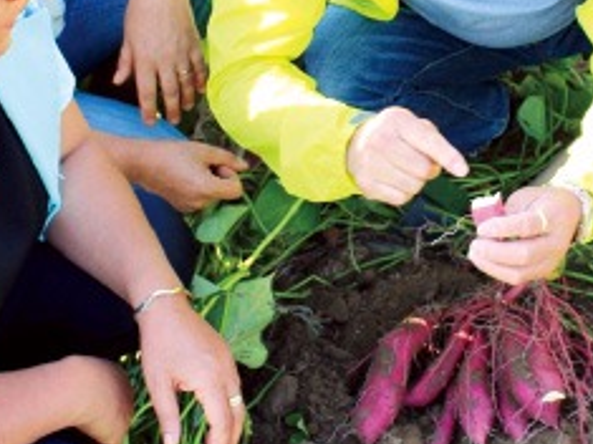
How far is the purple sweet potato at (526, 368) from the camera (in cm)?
158.5
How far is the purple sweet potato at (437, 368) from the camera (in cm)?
162.2
